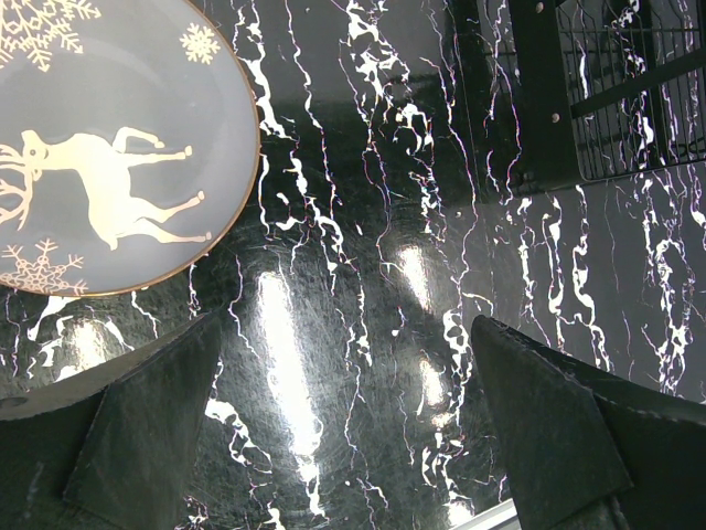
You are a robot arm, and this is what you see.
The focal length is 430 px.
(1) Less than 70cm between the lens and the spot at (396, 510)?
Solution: yes
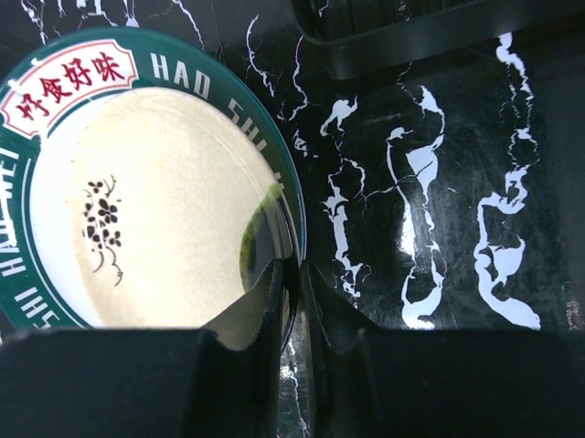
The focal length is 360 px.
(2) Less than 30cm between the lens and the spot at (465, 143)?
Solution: yes
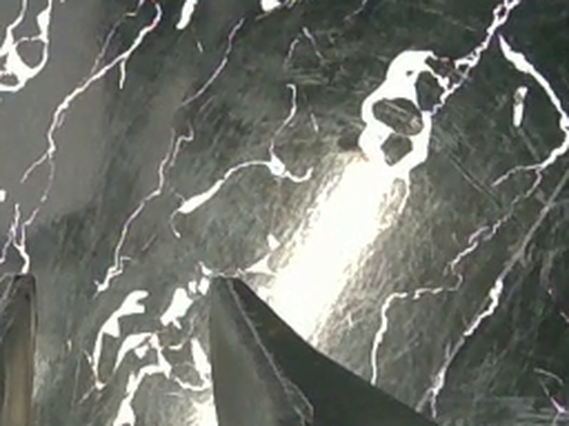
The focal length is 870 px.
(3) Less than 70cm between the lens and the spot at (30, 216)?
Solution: yes
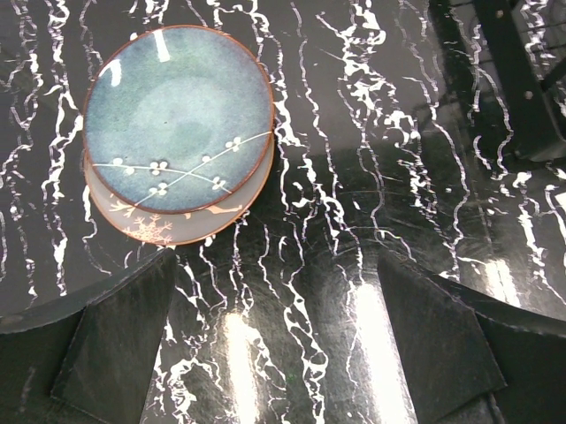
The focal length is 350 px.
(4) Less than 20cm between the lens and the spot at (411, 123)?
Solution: no
